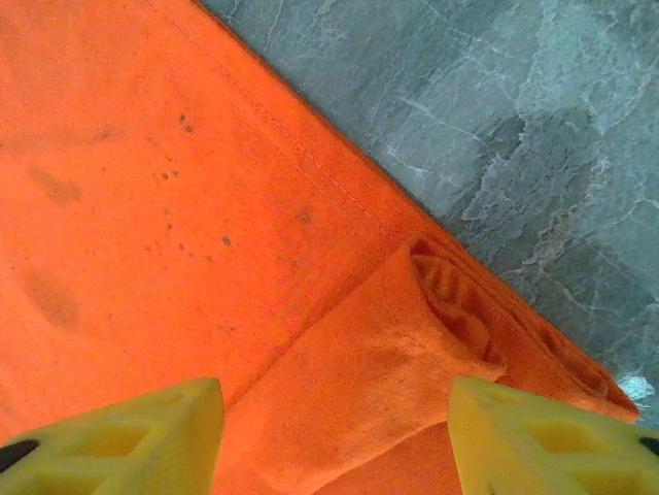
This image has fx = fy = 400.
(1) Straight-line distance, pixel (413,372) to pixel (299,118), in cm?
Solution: 8.7 cm
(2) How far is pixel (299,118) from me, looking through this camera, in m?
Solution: 0.132 m
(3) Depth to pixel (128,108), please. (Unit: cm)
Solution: 16.3 cm
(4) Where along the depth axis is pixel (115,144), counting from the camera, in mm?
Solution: 170 mm
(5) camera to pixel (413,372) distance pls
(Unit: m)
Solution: 0.116 m
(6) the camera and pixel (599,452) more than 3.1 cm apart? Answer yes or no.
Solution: Yes
